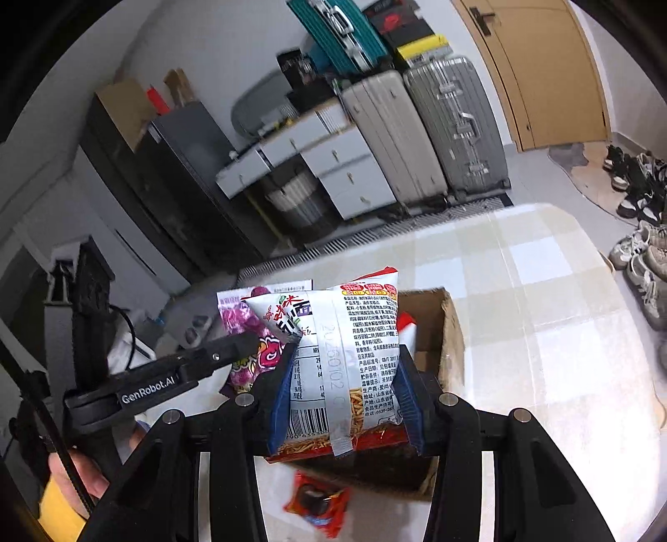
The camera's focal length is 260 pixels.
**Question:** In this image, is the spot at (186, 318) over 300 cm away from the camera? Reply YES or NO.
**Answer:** NO.

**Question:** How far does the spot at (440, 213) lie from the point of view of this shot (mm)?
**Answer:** 1229 mm.

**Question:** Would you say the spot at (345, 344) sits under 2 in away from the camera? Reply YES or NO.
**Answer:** NO.

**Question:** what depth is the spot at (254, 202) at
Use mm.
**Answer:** 1642 mm.

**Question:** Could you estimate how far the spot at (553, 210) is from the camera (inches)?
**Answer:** 12.0 in.

